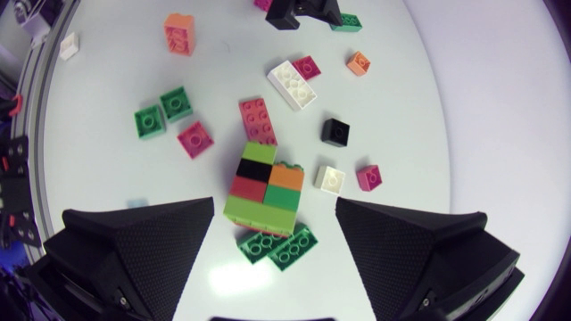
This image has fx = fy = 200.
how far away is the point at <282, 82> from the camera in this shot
10.0 inches
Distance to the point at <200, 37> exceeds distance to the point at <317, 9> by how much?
3.9 inches
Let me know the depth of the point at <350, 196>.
11.5 inches
